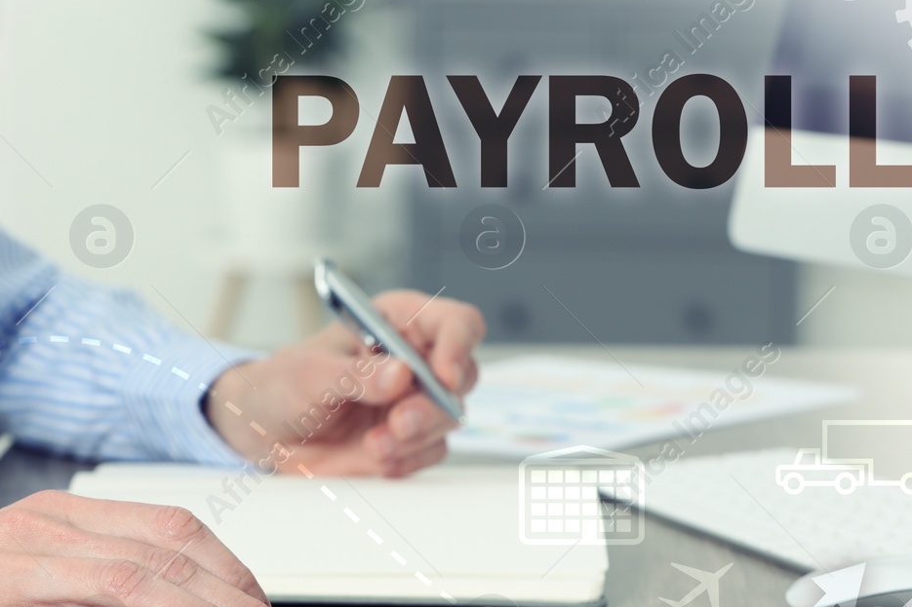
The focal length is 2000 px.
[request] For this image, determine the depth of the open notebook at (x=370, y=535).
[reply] Depth: 70.5 cm.
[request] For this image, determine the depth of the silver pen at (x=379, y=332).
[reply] Depth: 81.8 cm.
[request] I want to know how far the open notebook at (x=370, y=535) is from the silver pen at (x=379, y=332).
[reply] Best guess: 13.7 cm.
